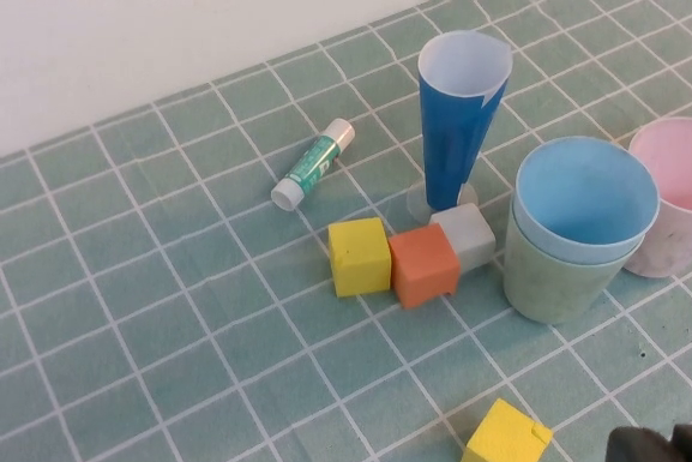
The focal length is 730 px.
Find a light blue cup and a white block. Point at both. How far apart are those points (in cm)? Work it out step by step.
Light blue cup: at (588, 201), depth ≈ 44.3 cm
White block: at (468, 231), depth ≈ 47.2 cm
Offset in the image plane ≈ 7.1 cm
Depth offset = 47.2 - 44.3 = 2.9 cm
Distance = √(offset in the image plane² + depth offset²) = √(7.1² + 2.9²) = 7.7 cm
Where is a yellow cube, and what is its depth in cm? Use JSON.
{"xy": [505, 449], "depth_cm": 38.7}
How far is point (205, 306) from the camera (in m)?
0.47
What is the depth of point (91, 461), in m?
0.41
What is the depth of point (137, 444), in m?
0.42
